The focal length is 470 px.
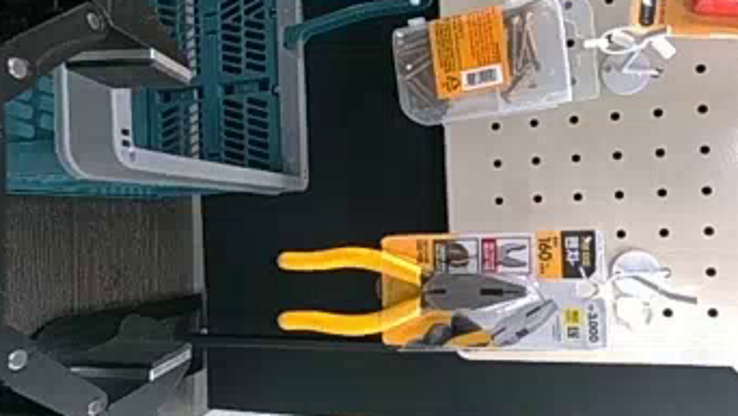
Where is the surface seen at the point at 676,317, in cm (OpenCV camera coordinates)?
(21.8, 7.8, 31.6)

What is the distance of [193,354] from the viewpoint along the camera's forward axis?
0.48 metres

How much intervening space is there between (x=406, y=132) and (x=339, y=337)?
196mm

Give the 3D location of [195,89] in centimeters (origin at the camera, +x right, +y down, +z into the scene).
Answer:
(-15.3, -10.5, 42.6)

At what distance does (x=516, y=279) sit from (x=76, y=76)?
241mm

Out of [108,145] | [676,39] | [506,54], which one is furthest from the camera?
[676,39]

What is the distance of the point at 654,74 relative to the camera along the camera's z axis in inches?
12.65

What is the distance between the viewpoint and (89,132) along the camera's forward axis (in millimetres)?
204

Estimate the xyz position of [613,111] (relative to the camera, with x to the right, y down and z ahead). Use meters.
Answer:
(0.180, -0.071, 0.332)

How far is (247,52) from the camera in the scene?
405 millimetres

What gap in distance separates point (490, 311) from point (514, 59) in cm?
14.6

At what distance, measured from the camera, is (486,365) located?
1.348ft

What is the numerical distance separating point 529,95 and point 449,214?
0.424ft

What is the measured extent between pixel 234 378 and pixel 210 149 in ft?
0.78

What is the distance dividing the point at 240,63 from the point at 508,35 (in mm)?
240

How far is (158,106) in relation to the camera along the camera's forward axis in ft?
1.42

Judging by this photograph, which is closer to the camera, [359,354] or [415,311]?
[415,311]

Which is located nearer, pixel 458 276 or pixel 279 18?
pixel 458 276

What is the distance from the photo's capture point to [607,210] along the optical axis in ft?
1.09

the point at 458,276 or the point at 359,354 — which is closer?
the point at 458,276

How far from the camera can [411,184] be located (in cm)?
42.2

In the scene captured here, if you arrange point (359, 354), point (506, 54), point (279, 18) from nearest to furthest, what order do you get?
1. point (506, 54)
2. point (279, 18)
3. point (359, 354)

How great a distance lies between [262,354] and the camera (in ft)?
1.57
